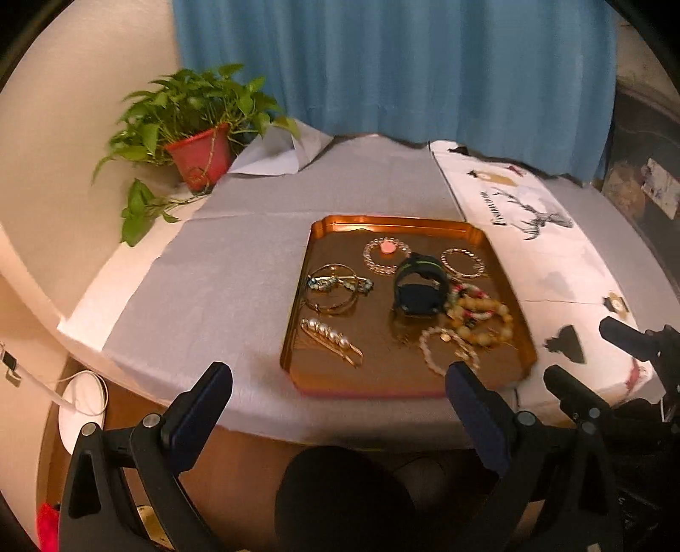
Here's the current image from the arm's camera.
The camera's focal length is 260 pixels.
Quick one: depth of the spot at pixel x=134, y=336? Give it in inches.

10.5

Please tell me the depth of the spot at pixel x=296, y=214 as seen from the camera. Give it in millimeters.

417

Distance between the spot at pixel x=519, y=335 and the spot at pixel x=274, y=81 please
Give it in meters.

0.731

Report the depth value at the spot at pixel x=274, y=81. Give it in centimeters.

49.9

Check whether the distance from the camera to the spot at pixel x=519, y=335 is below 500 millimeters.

Yes.

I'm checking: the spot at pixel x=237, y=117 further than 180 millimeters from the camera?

Yes.

